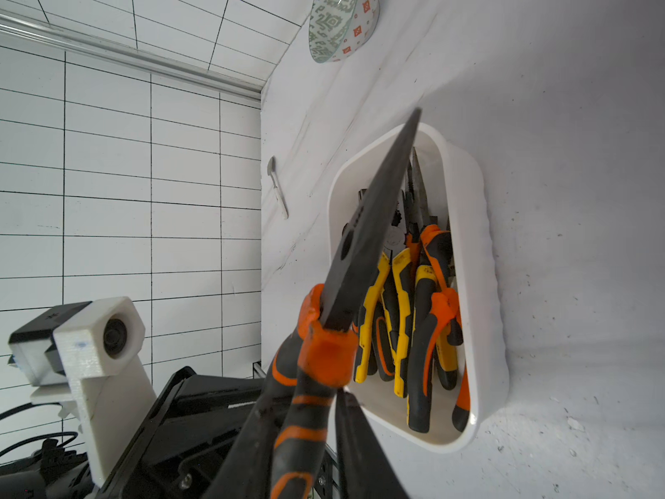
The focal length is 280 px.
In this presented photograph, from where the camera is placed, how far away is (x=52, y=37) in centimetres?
54.7

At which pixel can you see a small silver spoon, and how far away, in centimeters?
(277, 191), 62.7 centimeters

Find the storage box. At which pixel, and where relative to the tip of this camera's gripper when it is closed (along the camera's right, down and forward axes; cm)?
[487, 281], offset (12.5, -2.8, 13.1)

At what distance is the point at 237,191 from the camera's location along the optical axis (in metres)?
0.769

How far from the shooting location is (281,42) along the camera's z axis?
61.6cm

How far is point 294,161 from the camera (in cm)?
57.9

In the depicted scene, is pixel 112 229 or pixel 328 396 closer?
pixel 328 396

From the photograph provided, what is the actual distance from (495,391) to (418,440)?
0.068m

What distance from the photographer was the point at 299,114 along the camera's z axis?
0.558m

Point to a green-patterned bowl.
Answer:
[343,30]

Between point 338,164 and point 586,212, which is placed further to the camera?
point 338,164

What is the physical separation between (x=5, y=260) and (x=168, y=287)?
315mm

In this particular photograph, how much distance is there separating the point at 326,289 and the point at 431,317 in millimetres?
159

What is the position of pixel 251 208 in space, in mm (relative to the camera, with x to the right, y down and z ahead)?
(-239, -111, 787)

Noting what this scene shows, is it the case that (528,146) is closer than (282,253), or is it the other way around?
(528,146)

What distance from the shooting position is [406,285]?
26.2 centimetres

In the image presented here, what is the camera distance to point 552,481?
214mm

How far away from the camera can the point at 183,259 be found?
0.695 metres

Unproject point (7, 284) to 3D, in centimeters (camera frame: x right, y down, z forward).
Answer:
(-67.9, 6.8, 51.5)
